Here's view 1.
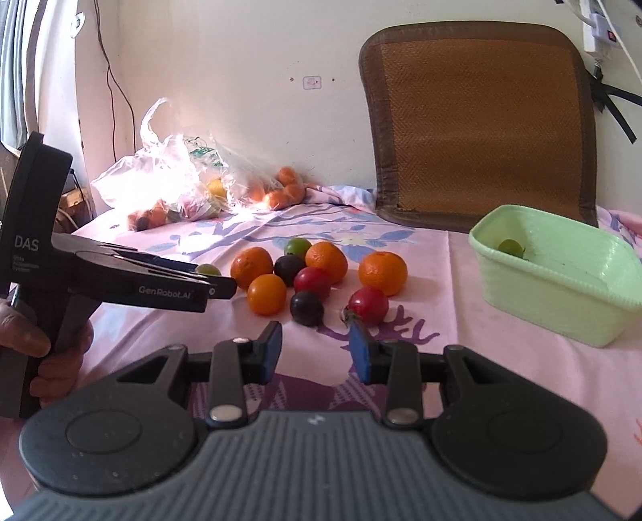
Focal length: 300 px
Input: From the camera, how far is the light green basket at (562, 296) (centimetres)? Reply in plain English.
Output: Estimated at 15.1 cm.
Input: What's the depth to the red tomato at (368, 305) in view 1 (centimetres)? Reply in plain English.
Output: Around 20.0 cm.
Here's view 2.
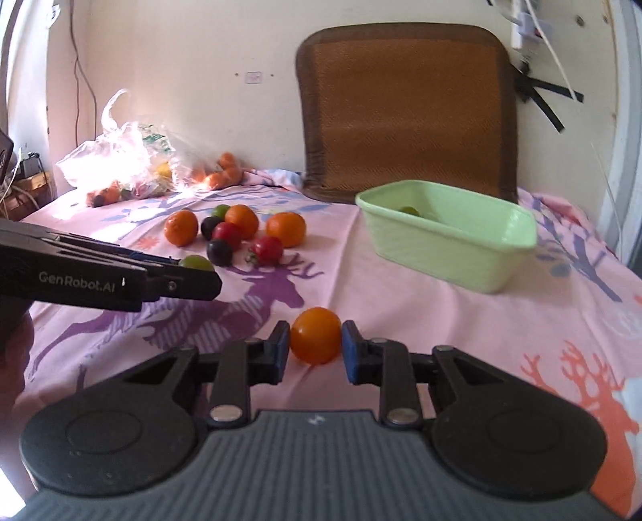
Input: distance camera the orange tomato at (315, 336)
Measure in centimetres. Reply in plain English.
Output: Estimated at 13.2 cm.
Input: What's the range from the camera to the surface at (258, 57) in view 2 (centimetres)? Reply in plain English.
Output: Somewhere near 47.1 cm.
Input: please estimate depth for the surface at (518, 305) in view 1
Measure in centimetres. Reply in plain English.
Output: The camera is 18.7 cm from the surface at (518, 305) in view 1.
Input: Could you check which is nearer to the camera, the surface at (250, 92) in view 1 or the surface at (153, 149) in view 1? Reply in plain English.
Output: Looks like the surface at (153, 149) in view 1.
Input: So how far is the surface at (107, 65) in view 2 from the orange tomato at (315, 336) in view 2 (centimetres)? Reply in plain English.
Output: They're about 87.8 cm apart.
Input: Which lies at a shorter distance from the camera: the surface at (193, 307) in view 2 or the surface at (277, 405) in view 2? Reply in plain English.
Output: The surface at (277, 405) in view 2 is nearer the lens.
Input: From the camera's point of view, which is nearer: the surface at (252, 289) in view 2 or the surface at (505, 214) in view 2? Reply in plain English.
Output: That's the surface at (252, 289) in view 2.
